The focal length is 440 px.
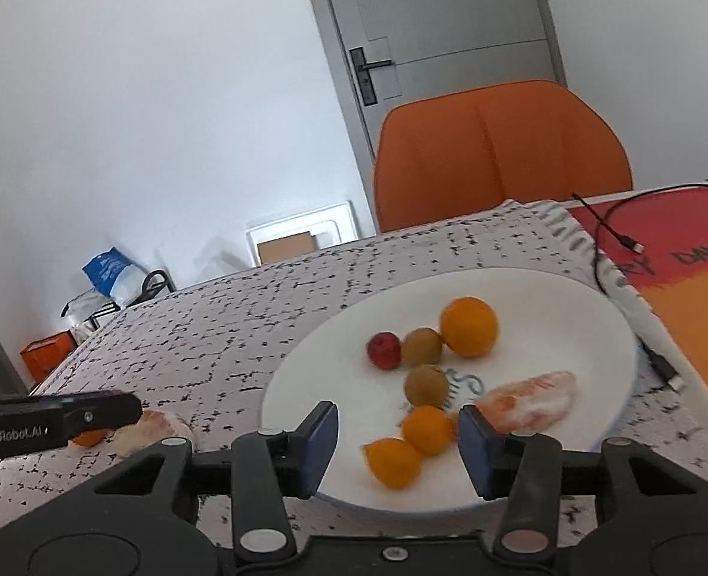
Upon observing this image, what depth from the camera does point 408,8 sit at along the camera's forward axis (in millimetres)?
1441

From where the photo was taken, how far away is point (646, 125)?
0.991 meters

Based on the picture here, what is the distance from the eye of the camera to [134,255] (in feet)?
6.526

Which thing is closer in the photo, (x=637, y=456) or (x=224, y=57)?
(x=637, y=456)

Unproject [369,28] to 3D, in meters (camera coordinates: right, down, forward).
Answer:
(0.038, -0.984, 1.489)

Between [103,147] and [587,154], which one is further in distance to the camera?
[103,147]

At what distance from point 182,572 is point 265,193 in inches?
72.88

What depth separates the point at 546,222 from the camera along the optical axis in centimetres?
43.5

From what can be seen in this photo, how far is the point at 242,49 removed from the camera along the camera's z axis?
1570 mm

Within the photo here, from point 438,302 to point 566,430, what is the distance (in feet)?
0.480

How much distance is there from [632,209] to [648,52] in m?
0.782

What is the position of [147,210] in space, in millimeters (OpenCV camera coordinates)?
(-962, -363, 1893)

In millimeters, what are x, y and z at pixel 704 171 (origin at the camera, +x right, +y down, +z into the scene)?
(806, -286, 776)

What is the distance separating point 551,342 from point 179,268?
1.987 m

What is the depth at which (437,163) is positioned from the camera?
0.758 m

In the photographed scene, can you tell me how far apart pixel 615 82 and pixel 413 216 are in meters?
0.932

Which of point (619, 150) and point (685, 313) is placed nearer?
point (685, 313)

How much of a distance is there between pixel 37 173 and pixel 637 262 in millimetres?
2512

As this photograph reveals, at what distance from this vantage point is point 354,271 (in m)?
0.474

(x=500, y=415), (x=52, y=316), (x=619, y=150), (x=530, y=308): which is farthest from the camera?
(x=52, y=316)

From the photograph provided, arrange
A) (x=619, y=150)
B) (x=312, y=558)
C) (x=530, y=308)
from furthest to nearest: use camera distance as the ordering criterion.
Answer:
(x=619, y=150) > (x=530, y=308) > (x=312, y=558)

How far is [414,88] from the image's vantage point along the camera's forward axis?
1.570 meters

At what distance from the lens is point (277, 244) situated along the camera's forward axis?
185.1 cm
